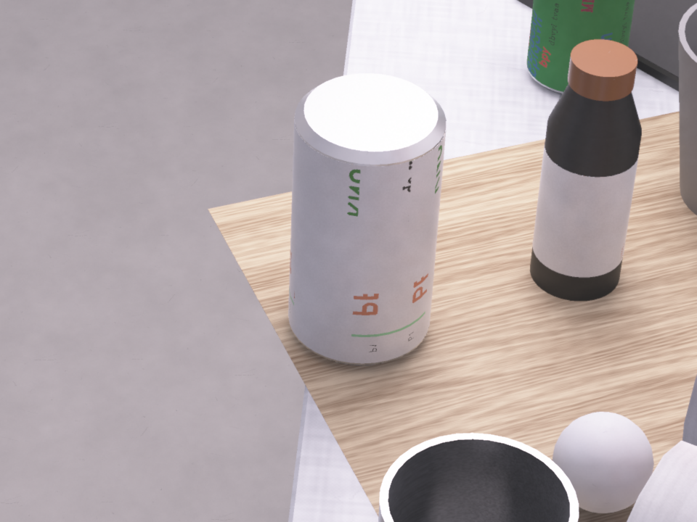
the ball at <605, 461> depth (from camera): 91 centimeters
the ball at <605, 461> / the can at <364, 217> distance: 15 centimeters
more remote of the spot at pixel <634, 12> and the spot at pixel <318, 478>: The spot at pixel <634, 12>
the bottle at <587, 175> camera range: 100 centimeters
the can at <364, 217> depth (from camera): 95 centimeters
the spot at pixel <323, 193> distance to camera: 95 centimeters
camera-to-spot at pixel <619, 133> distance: 99 centimeters
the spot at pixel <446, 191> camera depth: 111 centimeters
